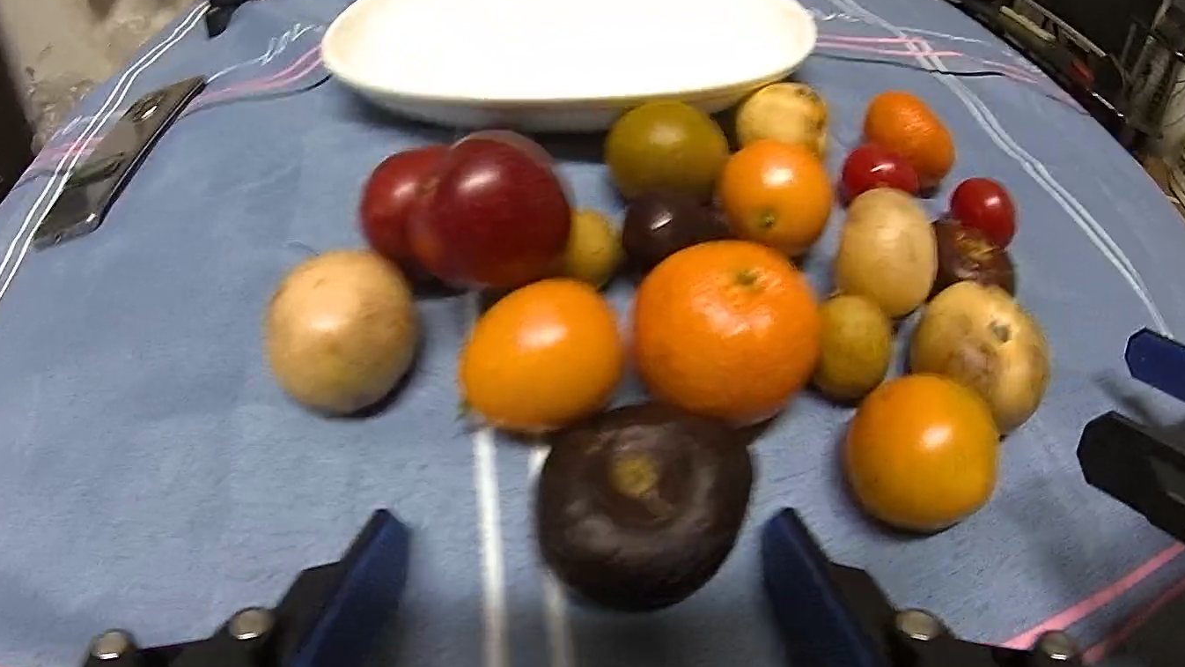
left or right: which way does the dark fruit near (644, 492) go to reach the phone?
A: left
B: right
A
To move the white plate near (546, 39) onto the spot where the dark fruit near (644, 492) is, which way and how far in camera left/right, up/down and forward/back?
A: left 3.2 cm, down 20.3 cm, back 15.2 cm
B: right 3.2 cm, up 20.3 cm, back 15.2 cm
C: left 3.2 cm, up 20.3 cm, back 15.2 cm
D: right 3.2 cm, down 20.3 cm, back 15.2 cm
D
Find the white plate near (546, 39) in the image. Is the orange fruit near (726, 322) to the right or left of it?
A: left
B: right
B
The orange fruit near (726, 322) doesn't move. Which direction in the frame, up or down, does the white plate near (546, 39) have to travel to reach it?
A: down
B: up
A
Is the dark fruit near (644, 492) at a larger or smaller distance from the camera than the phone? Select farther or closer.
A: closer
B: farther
A
